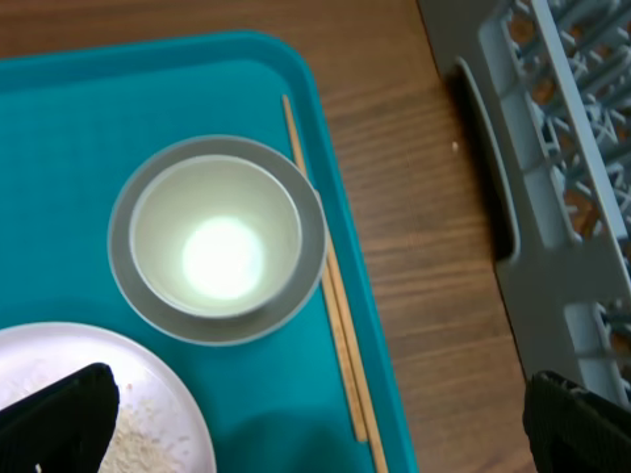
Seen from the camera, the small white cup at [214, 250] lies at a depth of 10.9 in.
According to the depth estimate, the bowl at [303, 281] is 9.5 in from the camera.
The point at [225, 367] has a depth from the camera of 10.6 in.
